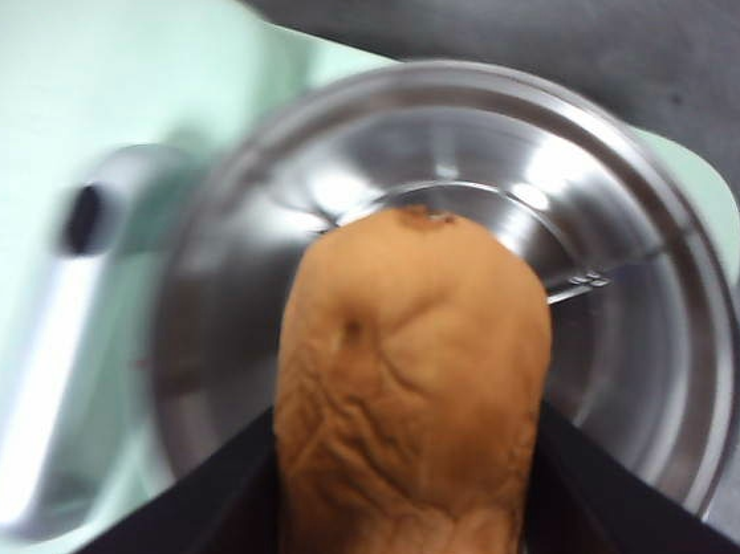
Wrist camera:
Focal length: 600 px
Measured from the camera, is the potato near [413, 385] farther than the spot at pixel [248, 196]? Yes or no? No
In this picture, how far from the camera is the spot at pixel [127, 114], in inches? I'd estimate 8.6 in.
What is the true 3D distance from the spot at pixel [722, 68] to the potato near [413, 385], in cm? Straight line: 25.9 cm.
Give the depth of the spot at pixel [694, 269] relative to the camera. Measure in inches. Depth: 5.5 in.
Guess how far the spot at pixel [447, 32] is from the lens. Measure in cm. Close to 28.6 cm.
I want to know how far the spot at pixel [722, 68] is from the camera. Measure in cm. That's 25.9 cm.
